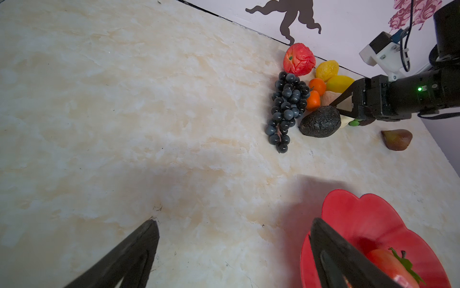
Which side edge of the image, left or right, would the red flower-shaped dish at pixel (365, 219) reach if pushed sideways along the longest route out?
Left.
Scanning this image left to right, as in English, would you reach the red flower-shaped dish at pixel (365, 219) before or after the centre?
After.
